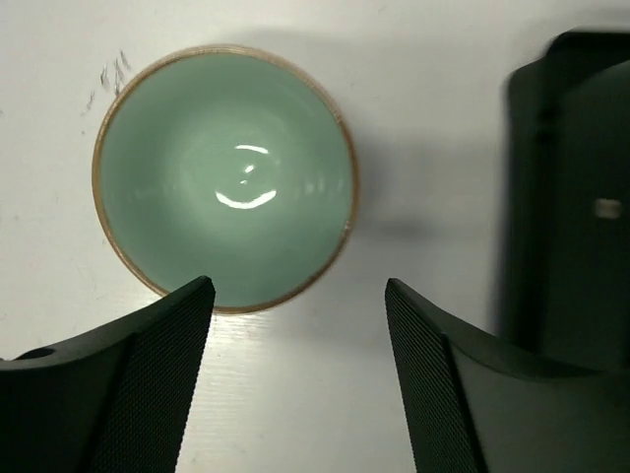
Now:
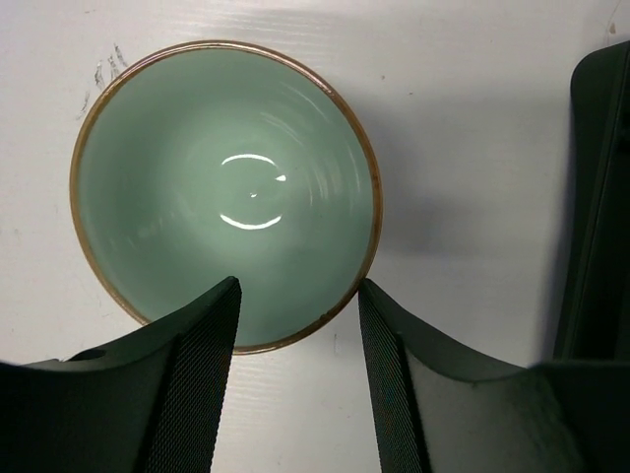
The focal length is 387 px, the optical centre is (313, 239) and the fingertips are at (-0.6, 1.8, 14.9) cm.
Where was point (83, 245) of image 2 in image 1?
[101, 221]
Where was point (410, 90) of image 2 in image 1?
[376, 95]
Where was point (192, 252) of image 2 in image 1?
[189, 228]
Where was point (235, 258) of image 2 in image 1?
[228, 234]
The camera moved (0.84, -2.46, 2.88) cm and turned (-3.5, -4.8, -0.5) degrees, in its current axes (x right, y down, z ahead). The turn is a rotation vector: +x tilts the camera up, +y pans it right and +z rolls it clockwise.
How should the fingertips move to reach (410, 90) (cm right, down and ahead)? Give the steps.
Same point in image 1: (376, 95)
Lens distortion: small
Without the rotation = (376, 95) rotated by (3.5, 4.8, 0.5) degrees = (413, 65)
Disparity in y = 65 - 90 = -25 px
Pixels from centre = 65 - 239 = -174 px
Depth = (focal length * move down - pixels from centre * move ahead) / disparity = (387 * (-2.46) - (-174) * 2.88) / (-25) = (-952.02 - (-501.12)) / (-25) = -450.9 / (-25) = 18.0 cm
Right of the camera = (x - centre x) * depth / focal length = (410 - 313) * 18.0 / 387 = 4.5 cm
Down from the camera = (y - centre y) * depth / focal length = (90 - 239) * 18.0 / 387 = -6.9 cm
Offset = (right, down, depth) - fingertips = (4.5, -6.9, 18.0) - (-0.6, 1.8, 14.9) = (5.1, -8.7, 3.1) cm
Between the fingers? no
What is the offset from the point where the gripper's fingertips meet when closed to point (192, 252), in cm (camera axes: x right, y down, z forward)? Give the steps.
Same point in image 1: (189, 228)
Lens distortion: small
Without the rotation = (189, 228) rotated by (3.5, 4.8, 0.5) degrees = (224, 204)
Disparity in y = 204 - 252 = -48 px
Pixels from centre = 204 - 239 = -35 px
Depth = (focal length * move down - pixels from centre * move ahead) / disparity = (387 * (-2.46) - (-35) * 2.88) / (-48) = (-952.02 - (-100.8)) / (-48) = -851.22 / (-48) = 17.7 cm
Right of the camera = (x - centre x) * depth / focal length = (192 - 313) * 17.7 / 387 = -5.5 cm
Down from the camera = (y - centre y) * depth / focal length = (252 - 239) * 17.7 / 387 = 0.6 cm
Offset = (right, down, depth) - fingertips = (-5.5, 0.6, 17.7) - (-0.6, 1.8, 14.9) = (-4.9, -1.2, 2.8) cm
Between the fingers? no
